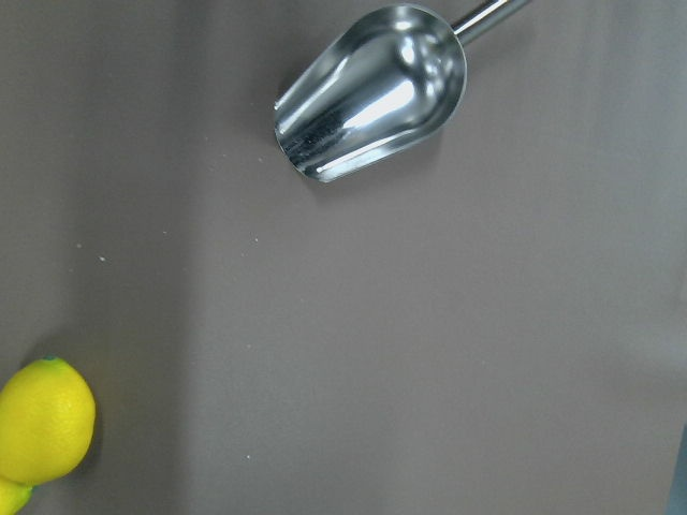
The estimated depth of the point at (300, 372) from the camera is 40.8 centimeters.
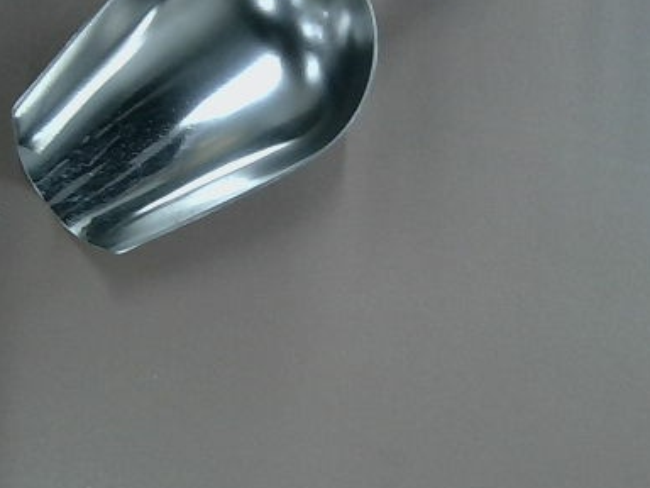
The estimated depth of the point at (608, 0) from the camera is 36.4 centimeters.
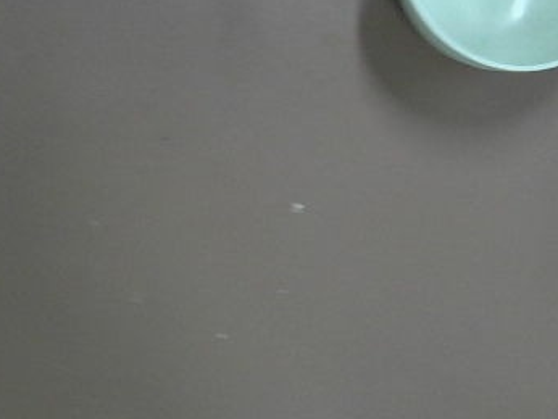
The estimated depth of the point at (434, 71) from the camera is 44.5 centimeters.
